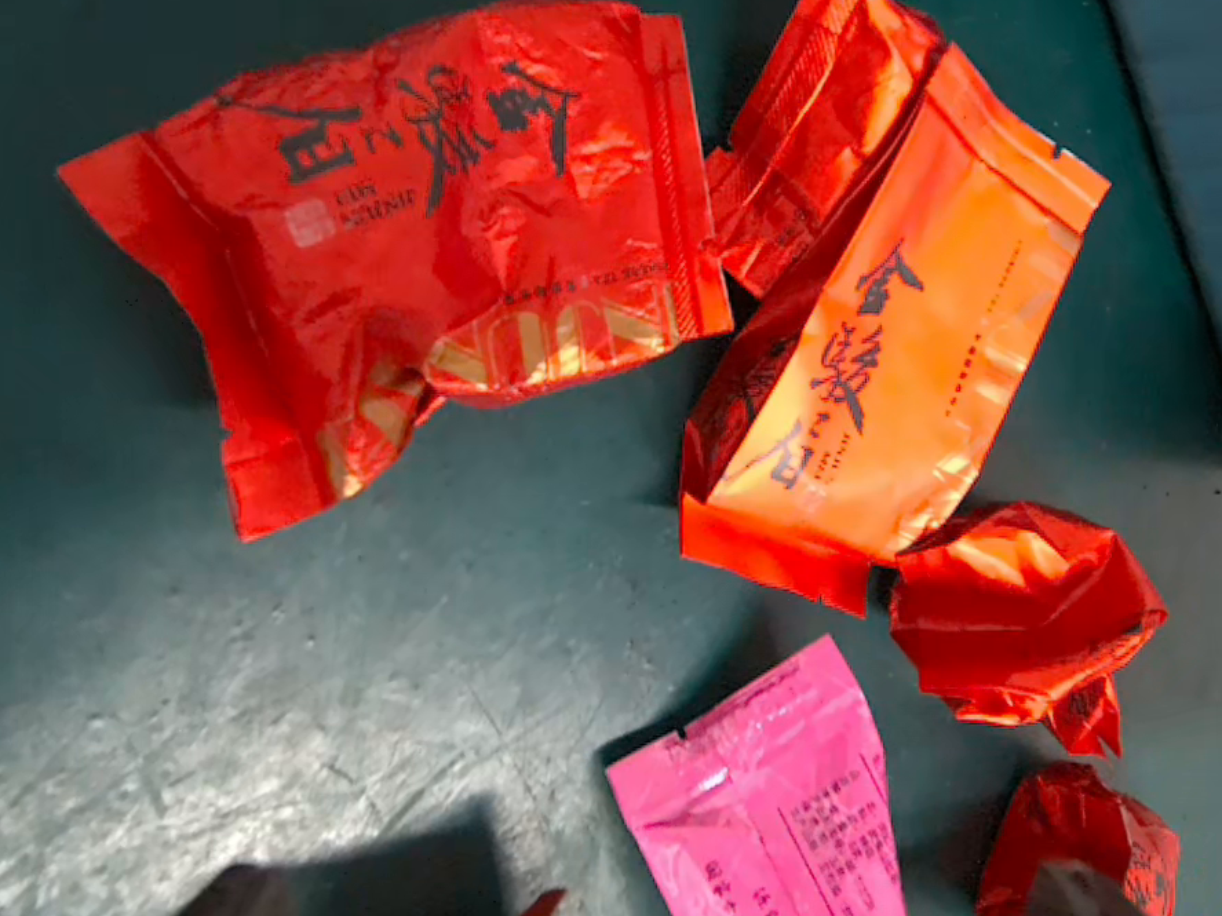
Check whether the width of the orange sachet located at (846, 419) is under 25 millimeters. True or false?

false

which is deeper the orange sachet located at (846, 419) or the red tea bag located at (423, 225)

the orange sachet

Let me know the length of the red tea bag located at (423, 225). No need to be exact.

approximately 82 millimeters

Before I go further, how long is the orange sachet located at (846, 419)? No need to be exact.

approximately 99 millimeters

